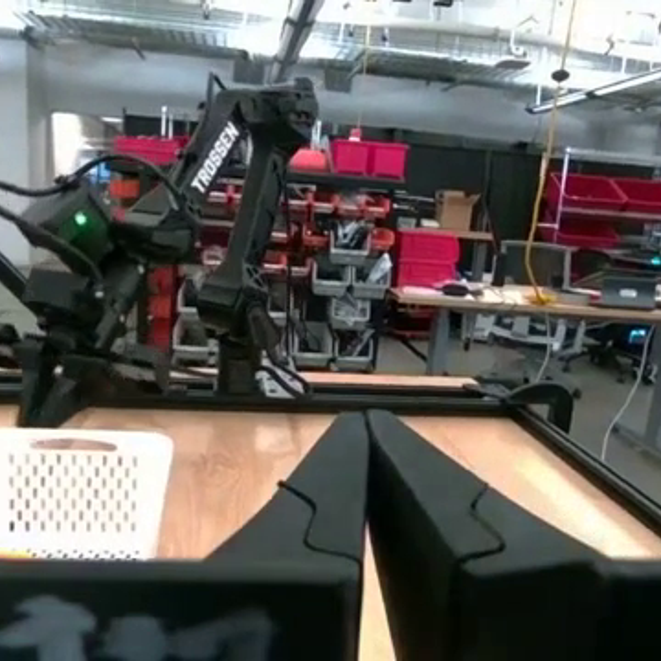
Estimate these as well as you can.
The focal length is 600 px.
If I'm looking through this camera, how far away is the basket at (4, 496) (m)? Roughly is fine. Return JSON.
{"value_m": 0.42}

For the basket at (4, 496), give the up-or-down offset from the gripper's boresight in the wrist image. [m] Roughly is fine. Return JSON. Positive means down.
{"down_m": 0.20}

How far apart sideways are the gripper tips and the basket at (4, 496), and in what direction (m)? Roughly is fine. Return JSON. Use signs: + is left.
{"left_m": 0.23}

